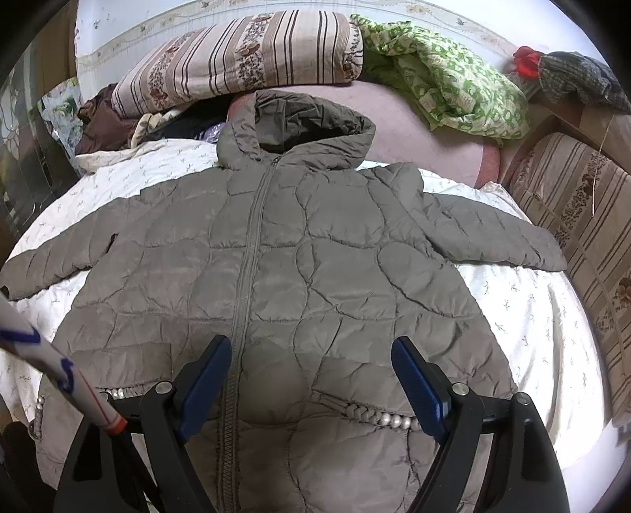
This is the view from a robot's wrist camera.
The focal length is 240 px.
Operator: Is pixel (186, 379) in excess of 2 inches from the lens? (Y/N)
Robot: Y.
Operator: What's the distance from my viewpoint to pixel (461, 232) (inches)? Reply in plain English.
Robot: Pixel (461, 232) appears at a camera distance of 11.9 inches.
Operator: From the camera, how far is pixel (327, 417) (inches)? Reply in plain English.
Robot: Pixel (327, 417) appears at a camera distance of 6.4 inches.
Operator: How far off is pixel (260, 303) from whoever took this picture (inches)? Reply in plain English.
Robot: Pixel (260, 303) sits 9.3 inches from the camera.
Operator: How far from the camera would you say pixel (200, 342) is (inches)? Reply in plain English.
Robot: Relative to the camera, pixel (200, 342) sits at a depth of 7.8 inches.
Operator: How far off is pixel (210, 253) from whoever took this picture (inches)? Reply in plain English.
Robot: Pixel (210, 253) lies at roughly 10.6 inches from the camera.
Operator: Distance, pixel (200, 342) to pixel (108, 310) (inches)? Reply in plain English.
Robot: The distance from pixel (200, 342) to pixel (108, 310) is 5.2 inches.
